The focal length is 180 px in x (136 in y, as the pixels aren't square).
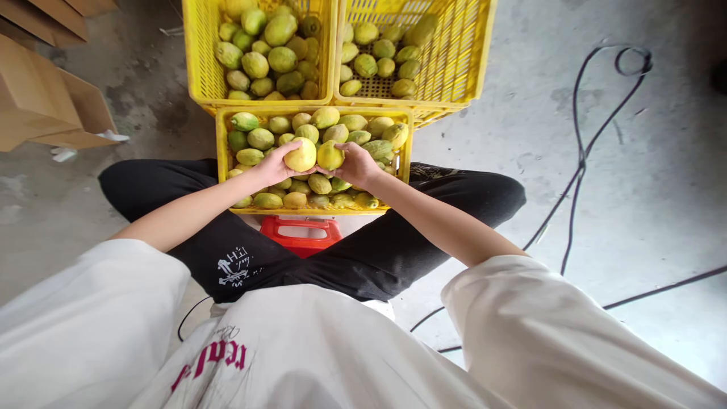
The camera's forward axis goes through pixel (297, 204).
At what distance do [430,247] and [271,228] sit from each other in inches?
17.24

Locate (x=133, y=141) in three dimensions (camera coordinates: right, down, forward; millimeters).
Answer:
(-645, -329, 694)

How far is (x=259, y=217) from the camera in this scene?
74.3 cm

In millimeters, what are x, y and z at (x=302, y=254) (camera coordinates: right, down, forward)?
(13, 163, 442)

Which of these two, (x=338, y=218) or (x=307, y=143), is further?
(x=338, y=218)

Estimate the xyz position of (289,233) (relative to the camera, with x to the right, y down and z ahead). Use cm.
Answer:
(-3.4, 16.0, 73.8)

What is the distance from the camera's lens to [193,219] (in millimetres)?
237

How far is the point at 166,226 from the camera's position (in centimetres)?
21.4

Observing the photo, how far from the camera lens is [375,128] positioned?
1.432 feet

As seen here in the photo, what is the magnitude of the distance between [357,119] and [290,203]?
31.7 cm

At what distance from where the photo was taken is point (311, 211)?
0.468 metres

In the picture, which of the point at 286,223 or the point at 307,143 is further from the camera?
the point at 286,223

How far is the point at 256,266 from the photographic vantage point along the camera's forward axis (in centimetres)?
34.2

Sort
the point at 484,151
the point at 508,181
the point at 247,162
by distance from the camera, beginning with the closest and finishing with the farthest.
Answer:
the point at 508,181, the point at 247,162, the point at 484,151

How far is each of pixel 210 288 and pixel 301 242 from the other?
248 mm

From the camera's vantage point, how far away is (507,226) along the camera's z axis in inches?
30.55

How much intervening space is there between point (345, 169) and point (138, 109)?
85.2cm

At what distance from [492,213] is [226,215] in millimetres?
422

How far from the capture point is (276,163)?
11.78 inches

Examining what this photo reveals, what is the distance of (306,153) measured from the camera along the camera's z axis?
313 millimetres

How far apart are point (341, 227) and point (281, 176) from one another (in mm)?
463

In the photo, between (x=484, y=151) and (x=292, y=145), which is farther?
(x=484, y=151)

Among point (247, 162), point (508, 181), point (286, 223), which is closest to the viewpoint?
point (508, 181)
